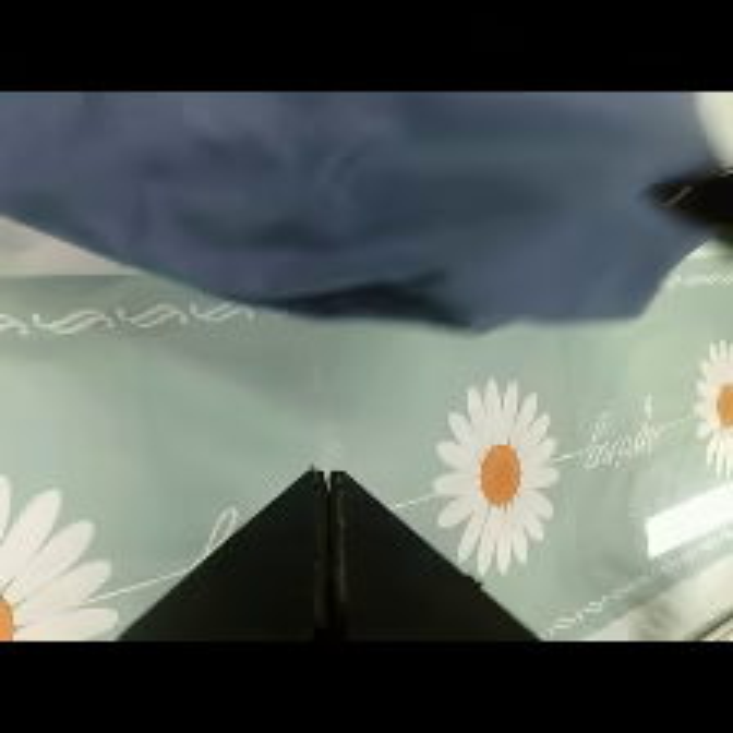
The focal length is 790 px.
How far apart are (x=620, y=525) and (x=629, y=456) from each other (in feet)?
0.17

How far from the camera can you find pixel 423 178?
0.44 m

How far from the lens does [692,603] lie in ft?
2.10

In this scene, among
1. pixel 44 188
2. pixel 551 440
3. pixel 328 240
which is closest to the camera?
pixel 44 188

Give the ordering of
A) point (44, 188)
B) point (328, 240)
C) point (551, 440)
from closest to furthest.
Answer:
point (44, 188)
point (328, 240)
point (551, 440)

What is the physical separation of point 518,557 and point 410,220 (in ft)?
0.73

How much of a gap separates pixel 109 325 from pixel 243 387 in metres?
0.07

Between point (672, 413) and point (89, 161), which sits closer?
point (89, 161)

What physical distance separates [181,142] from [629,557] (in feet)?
1.43

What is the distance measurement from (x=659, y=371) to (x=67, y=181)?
466 millimetres

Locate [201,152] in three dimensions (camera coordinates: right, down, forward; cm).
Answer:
(-6.3, -10.2, 35.3)

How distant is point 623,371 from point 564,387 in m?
0.07

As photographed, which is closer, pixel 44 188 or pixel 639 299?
pixel 44 188

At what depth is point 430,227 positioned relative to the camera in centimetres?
44.5

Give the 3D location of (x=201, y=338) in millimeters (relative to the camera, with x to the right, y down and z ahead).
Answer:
(-63, -18, 353)

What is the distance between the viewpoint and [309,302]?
1.286 ft

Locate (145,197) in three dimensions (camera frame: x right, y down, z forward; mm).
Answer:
(-84, -78, 336)

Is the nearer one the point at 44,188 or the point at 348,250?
the point at 44,188

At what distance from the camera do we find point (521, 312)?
499mm

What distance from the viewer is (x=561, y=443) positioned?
52.5 cm

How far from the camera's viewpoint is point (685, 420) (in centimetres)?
63.4

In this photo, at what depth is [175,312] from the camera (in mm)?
345

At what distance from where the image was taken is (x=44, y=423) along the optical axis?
30.9cm
